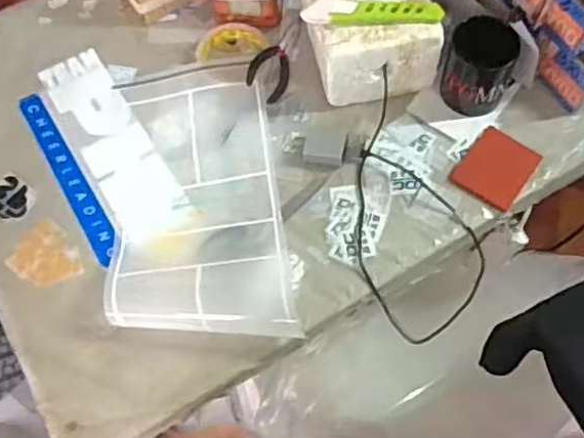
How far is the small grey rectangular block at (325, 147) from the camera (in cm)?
78.2
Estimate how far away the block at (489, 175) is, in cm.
78.3
